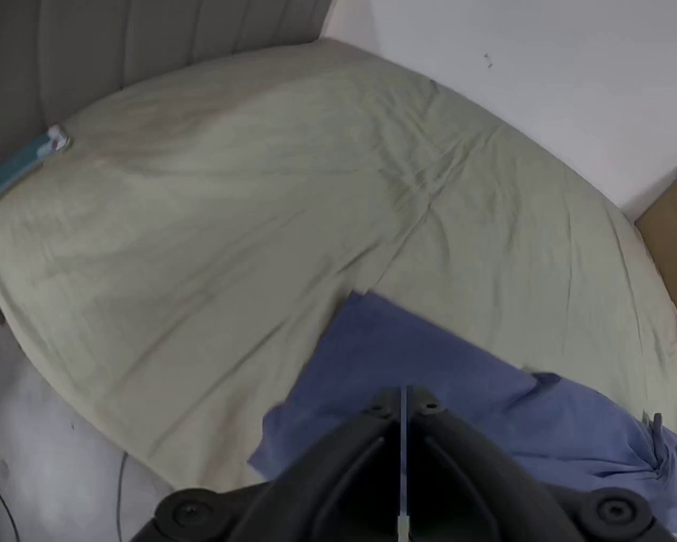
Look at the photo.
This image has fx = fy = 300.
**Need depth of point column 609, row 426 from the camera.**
8.5 inches.

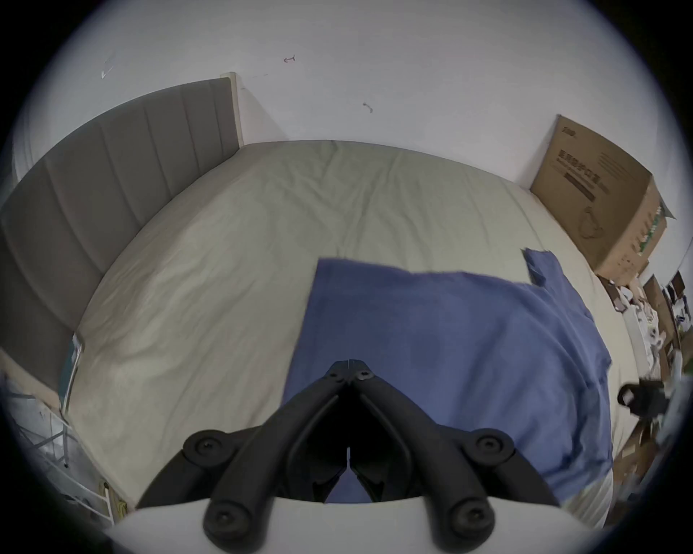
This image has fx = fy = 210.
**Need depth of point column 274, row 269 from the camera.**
11.2 inches.

